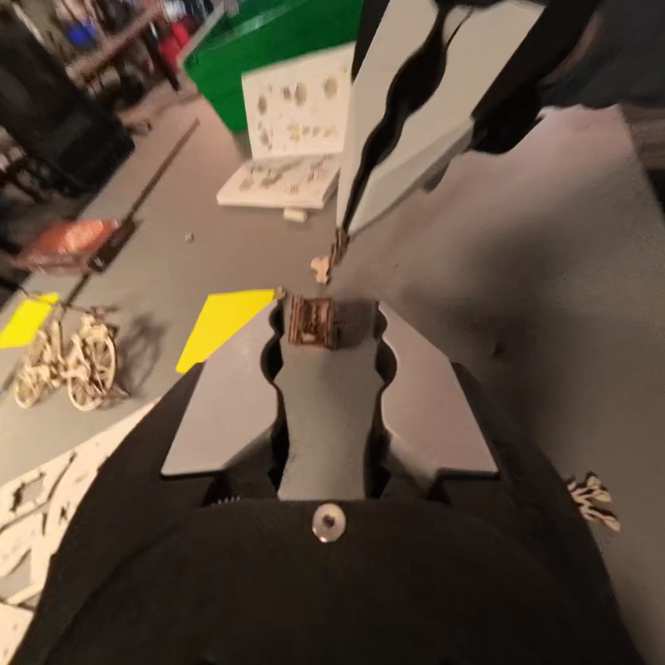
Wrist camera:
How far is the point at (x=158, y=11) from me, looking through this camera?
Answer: Somewhere near 232.7 cm.
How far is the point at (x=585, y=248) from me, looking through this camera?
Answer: Somewhere near 17.7 cm.
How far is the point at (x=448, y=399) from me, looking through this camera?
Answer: Somewhere near 8.0 cm.
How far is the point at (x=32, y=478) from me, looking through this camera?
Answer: Somewhere near 23.5 cm.
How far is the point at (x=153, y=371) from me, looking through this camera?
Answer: Somewhere near 25.5 cm.
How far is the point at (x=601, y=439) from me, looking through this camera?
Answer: Somewhere near 13.2 cm.
